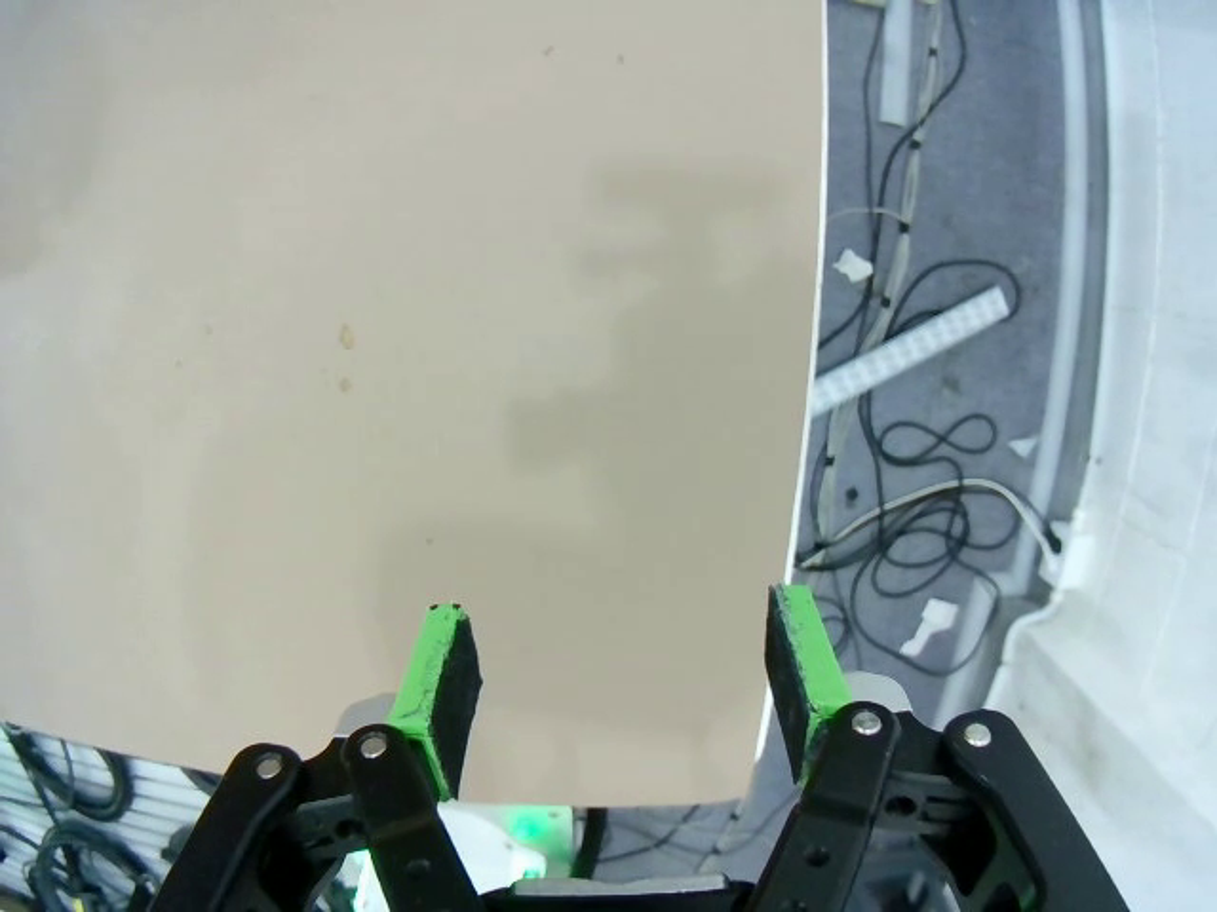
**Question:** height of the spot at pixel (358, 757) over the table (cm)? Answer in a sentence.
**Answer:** Relative to the table, the height of the spot at pixel (358, 757) is 24.1 centimetres.

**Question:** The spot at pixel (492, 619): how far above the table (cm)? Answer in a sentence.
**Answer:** Relative to the table, the height of the spot at pixel (492, 619) is 0.0 centimetres.

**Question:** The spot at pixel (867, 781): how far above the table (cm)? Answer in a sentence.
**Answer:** Relative to the table, the height of the spot at pixel (867, 781) is 25.3 centimetres.

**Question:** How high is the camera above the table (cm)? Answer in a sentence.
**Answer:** The camera is 31.8 centimetres above the table.

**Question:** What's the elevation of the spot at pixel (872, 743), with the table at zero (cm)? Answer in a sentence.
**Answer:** Relative to the table, the height of the spot at pixel (872, 743) is 24.6 centimetres.

